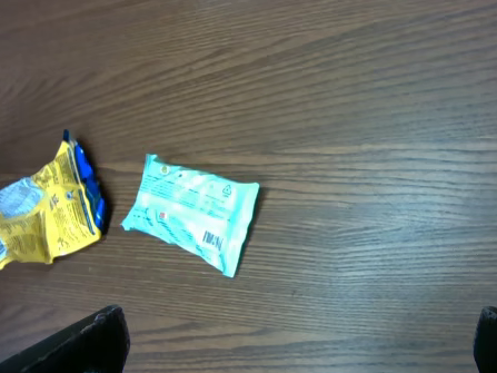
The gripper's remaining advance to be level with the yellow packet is 11.2 inches.
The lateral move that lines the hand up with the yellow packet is 12.0 inches to the left.
